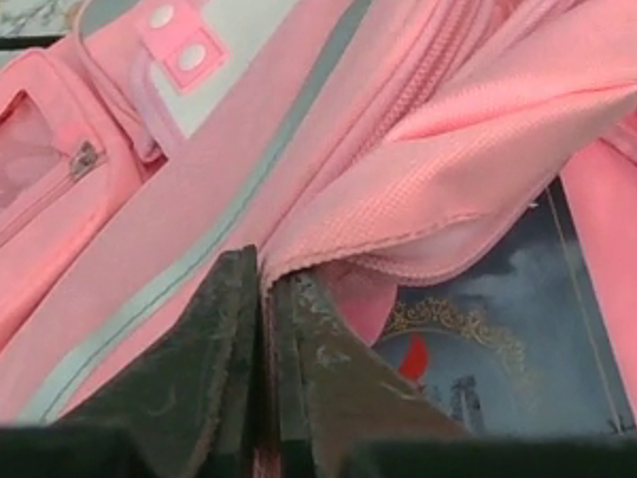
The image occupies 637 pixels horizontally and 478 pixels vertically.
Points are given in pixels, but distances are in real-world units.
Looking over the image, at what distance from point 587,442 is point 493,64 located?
0.136m

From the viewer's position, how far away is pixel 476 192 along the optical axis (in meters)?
0.153

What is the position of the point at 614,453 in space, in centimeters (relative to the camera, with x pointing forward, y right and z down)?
(3.6, 1.1, 0.8)

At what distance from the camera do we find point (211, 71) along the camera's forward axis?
343 mm

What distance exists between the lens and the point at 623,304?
1.161 ft

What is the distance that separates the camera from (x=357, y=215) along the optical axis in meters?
0.140

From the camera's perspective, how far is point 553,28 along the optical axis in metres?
0.169

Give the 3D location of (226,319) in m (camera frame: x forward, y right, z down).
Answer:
(0.108, -0.011, 0.009)

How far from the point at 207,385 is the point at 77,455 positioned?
0.176ft

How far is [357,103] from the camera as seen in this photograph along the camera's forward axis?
0.169 metres

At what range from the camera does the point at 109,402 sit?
0.084 metres

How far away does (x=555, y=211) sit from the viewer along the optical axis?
354 mm

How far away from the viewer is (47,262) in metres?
0.354

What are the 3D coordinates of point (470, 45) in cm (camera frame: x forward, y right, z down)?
(18.0, 3.0, -3.9)

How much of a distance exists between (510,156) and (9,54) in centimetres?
46.7

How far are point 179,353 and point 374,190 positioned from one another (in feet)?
0.179
